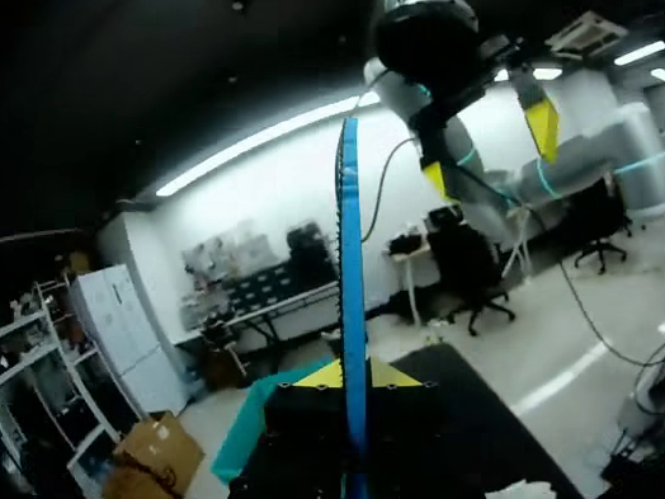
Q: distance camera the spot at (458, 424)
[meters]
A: 0.47 m
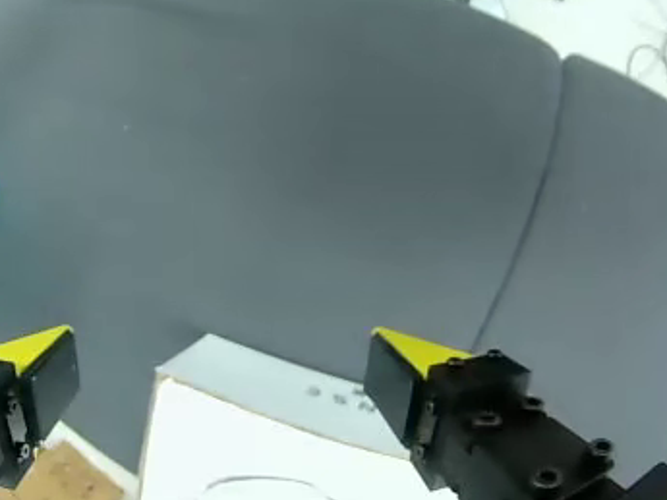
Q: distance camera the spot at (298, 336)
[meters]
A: 0.41 m
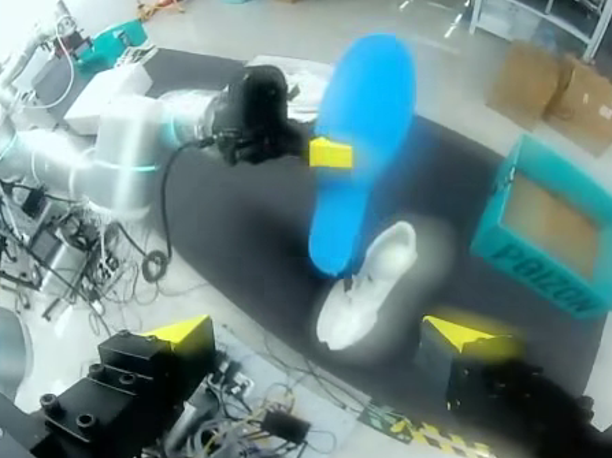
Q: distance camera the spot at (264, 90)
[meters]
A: 0.28 m
